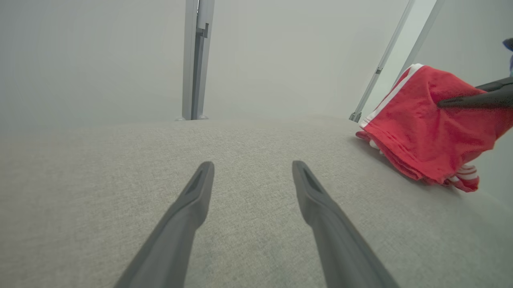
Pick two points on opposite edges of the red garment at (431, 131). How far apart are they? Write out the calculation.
Physical size ≈ 15.5 cm
Endpoints: (407, 176), (461, 80)
Size in pixels = √((461 - 407)² + (176 - 80)²) = 110 px
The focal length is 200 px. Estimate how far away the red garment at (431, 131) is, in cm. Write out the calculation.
Depth = focal length · physical size / size in pixels = 200 · 15.5 / 110 = 28.2 cm
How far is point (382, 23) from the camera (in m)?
0.868
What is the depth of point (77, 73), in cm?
39.2
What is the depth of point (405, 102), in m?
0.320
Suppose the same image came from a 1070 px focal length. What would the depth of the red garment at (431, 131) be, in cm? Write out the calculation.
Depth = focal length · physical size / size in pixels = 1070 · 15.5 / 110 = 150.8 cm
